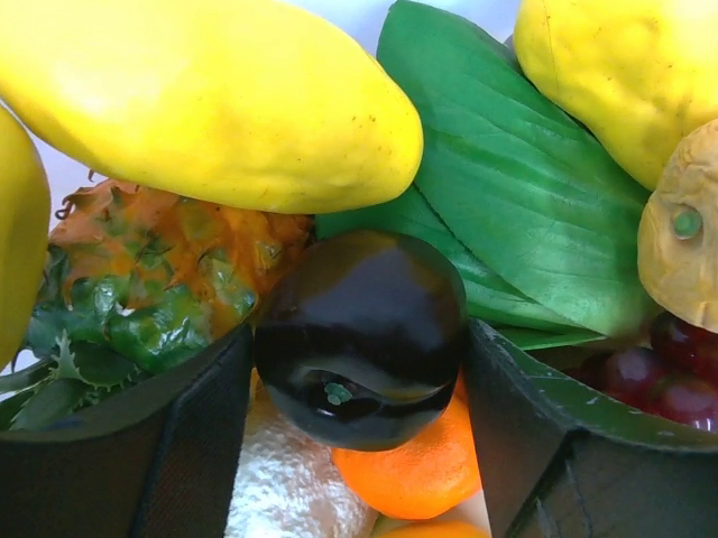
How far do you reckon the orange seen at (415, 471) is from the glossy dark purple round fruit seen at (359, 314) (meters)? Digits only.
0.076
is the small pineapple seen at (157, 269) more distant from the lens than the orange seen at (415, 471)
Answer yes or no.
no
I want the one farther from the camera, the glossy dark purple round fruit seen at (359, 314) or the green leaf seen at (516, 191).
green leaf
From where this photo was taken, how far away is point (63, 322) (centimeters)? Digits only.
13.3
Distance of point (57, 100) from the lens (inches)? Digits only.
4.0
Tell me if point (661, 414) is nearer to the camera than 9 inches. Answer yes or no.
yes
